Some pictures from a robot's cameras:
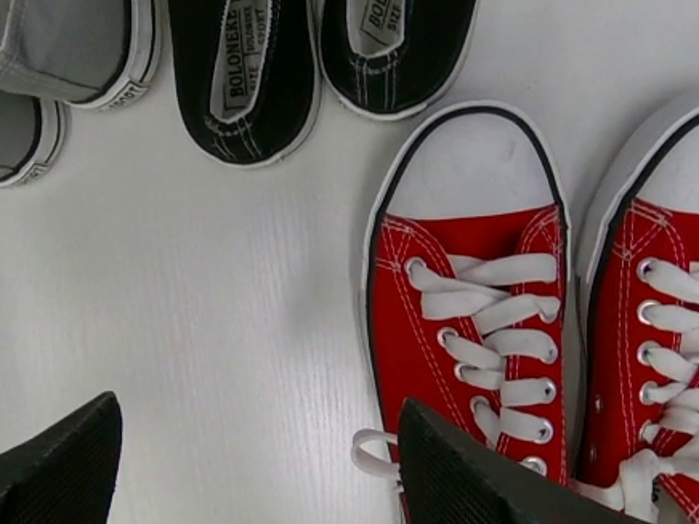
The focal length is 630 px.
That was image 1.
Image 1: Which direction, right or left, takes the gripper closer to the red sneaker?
right

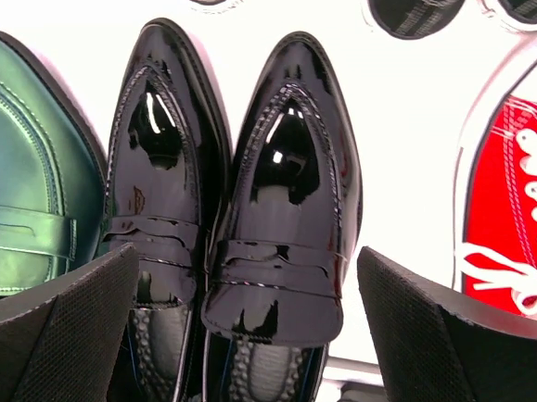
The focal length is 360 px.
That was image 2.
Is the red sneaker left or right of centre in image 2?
right

